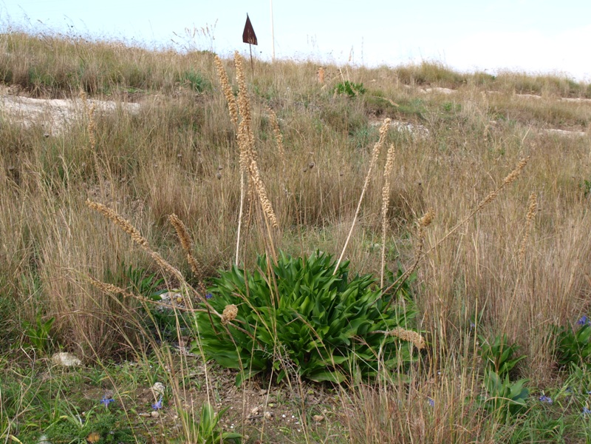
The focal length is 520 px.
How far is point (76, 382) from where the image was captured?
8.09 ft

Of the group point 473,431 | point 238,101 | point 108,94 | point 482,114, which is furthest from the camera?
point 482,114

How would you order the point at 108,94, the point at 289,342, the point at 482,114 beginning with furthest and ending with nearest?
1. the point at 482,114
2. the point at 108,94
3. the point at 289,342

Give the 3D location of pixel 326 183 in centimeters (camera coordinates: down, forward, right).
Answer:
(-37, 505, 29)

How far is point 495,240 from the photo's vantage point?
339 centimetres

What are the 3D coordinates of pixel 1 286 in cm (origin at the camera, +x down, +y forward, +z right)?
(36, 292, -164)

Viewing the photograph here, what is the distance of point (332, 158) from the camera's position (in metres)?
5.34

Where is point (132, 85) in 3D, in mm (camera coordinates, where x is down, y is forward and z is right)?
(-2138, 8234, -2555)

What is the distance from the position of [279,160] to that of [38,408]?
10.7ft

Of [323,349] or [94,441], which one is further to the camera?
[323,349]

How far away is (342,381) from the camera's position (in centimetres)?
251

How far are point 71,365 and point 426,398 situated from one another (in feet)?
5.69

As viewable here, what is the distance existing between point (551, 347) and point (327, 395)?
1.18 meters

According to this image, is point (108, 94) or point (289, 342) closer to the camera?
point (289, 342)

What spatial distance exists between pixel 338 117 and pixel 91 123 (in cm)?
512

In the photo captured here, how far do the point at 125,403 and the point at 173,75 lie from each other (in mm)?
6767

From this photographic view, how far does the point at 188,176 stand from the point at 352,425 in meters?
3.98

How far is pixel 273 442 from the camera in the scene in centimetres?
213

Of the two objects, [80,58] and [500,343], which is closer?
[500,343]

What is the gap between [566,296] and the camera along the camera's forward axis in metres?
2.89

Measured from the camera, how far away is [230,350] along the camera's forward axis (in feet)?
8.55

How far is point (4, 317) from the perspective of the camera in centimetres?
279

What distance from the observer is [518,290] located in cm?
275
